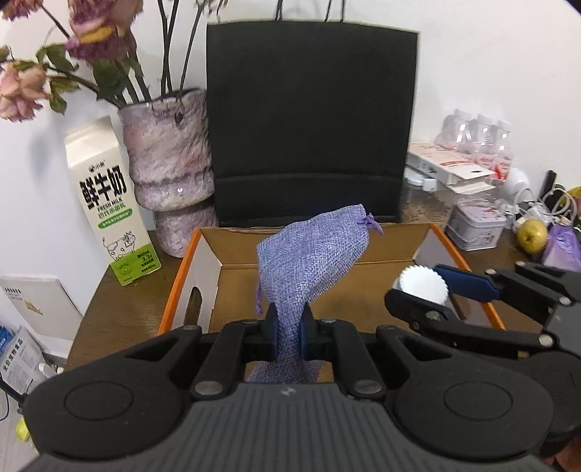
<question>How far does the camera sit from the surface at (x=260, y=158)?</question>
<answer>32.5 centimetres</answer>
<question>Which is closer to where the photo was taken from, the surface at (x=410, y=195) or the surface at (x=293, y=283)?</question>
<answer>the surface at (x=293, y=283)</answer>
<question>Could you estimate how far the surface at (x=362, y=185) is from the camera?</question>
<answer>34.8 centimetres</answer>
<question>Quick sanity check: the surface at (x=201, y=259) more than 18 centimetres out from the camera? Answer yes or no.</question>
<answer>yes</answer>
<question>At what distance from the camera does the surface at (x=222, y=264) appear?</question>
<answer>37.7 centimetres</answer>
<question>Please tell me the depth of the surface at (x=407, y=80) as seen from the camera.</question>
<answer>25.6 centimetres</answer>
